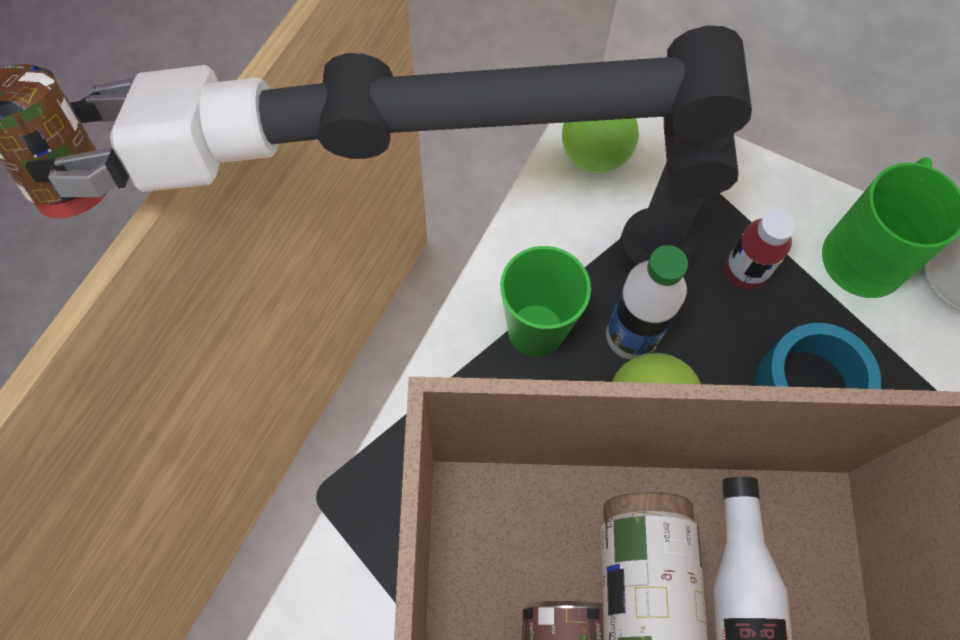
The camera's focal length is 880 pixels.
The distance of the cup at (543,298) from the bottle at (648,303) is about 139 mm.
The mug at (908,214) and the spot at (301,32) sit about 613 mm from each other.
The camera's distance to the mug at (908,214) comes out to 857 mm.
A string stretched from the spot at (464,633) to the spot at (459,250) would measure 946 mm.
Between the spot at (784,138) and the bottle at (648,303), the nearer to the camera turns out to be the bottle at (648,303).
